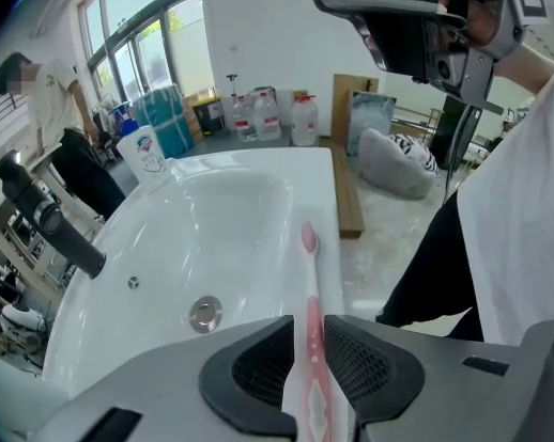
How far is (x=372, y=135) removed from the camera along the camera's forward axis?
47.05 inches

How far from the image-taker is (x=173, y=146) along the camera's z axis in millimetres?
1962

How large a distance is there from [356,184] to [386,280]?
100.5 cm

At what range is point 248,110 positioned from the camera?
167.6 centimetres

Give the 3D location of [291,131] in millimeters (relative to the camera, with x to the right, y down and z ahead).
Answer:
(143, -1058, 1806)

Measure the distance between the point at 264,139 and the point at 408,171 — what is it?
61.26 inches

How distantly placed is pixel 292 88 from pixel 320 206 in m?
2.47

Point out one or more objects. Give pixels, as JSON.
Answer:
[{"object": "toothbrush", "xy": [309, 286]}, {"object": "faucet", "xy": [49, 221]}, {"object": "drain", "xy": [206, 312]}, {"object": "bottle", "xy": [143, 156]}]

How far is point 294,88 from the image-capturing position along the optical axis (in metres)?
1.90

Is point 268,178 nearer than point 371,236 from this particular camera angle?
Yes

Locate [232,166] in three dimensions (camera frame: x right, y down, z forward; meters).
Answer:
(-0.088, -0.108, 0.316)

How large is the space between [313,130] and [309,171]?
178.2 cm

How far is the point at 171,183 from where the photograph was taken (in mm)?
313

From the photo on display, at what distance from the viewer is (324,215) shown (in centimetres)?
20.9

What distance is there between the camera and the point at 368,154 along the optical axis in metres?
1.32

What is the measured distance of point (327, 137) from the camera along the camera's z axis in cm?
223.3

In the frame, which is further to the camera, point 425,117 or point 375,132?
point 425,117
